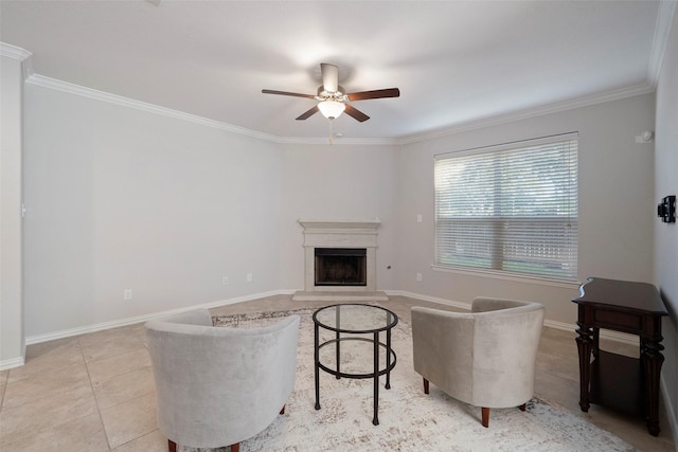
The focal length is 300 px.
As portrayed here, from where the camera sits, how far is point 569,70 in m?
2.74

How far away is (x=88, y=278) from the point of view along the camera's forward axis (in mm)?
3322

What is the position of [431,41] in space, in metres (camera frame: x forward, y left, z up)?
(2.30, -0.72, 1.42)

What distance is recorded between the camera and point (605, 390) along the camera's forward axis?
2045 millimetres

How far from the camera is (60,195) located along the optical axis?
315cm

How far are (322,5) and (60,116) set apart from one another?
3.10 m

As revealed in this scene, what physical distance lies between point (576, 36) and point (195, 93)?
3562 mm

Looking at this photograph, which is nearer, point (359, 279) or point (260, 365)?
point (260, 365)

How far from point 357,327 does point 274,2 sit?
2.28 meters

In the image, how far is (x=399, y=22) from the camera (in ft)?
6.83

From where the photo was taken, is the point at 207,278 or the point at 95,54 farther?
the point at 207,278

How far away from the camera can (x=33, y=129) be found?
3.00m

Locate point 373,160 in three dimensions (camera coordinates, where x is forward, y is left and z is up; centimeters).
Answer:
(518, -60, 114)

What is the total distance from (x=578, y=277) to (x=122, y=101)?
5.69m

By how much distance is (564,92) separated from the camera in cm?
321

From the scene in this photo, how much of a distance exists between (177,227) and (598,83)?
5.10 m

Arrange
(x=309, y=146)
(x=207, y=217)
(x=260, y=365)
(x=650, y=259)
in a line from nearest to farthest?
(x=260, y=365) < (x=650, y=259) < (x=207, y=217) < (x=309, y=146)

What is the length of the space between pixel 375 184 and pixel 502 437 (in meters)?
3.98

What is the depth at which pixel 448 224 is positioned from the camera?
4.59 meters

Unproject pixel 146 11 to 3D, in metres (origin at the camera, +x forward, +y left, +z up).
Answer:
(2.00, 1.29, 1.45)

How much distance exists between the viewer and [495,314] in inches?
69.7

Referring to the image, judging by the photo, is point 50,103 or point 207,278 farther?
point 207,278

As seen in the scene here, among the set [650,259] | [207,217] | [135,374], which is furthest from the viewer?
[207,217]
